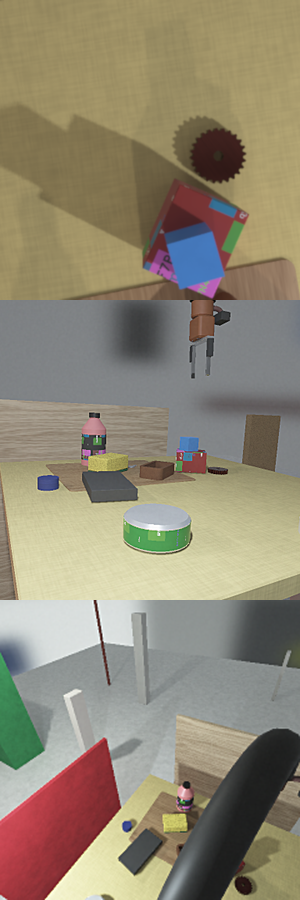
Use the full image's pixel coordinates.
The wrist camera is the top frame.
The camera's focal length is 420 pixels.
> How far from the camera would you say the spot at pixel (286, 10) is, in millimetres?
411 mm.
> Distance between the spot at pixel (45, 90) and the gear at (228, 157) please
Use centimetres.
Around 18.8 cm, point to point.
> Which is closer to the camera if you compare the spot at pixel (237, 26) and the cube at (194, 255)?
That's the cube at (194, 255).
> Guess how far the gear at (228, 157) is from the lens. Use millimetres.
402 mm, roughly.
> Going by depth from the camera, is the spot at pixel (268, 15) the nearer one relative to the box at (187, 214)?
no
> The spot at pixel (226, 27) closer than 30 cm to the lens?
no
